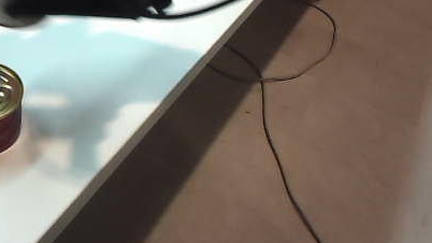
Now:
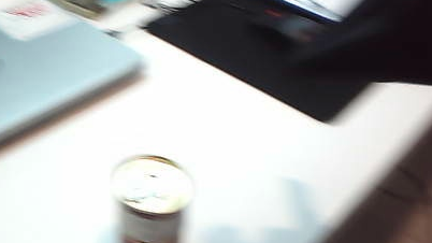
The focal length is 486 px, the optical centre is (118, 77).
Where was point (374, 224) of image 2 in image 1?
[216, 102]
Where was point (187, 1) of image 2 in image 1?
out of view
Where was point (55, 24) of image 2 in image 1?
out of view
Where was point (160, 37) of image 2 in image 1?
out of view
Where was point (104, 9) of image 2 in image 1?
out of view
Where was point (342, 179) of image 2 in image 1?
[182, 47]
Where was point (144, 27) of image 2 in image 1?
out of view
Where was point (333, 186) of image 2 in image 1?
[174, 55]
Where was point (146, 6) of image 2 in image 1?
out of view
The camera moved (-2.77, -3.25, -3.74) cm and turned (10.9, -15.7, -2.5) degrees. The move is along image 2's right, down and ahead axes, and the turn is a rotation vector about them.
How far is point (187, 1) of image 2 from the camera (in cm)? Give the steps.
Match in image 1: out of view, so can't triangulate
Estimated depth ~ 74.3 cm
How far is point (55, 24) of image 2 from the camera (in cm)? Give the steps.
Match in image 1: out of view, so can't triangulate
Estimated depth ~ 63.6 cm
